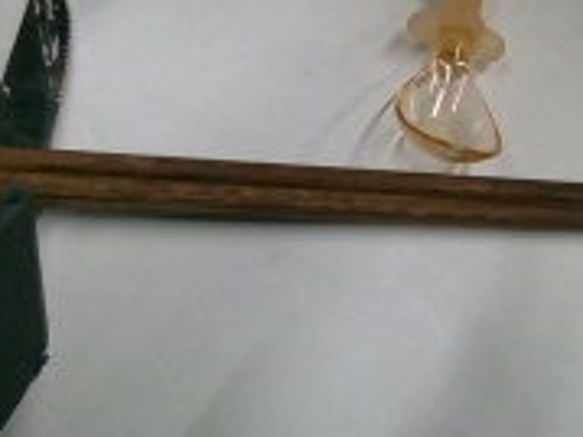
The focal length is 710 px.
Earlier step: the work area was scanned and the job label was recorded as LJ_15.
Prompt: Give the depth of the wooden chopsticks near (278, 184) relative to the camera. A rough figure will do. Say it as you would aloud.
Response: sixteen centimetres

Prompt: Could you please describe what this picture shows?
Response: A pair of brown wooden chopsticks lies across a white surface, with a clear amber-tinted spoon above them and dark gripper parts at the left edge.

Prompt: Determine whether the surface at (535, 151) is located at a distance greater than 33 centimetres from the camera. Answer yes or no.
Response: no

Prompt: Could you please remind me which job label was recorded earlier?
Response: LJ_15

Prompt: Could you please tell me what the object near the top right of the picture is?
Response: A clear, amber-tinted spoon

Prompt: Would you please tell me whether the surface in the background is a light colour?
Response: Yes, it is.

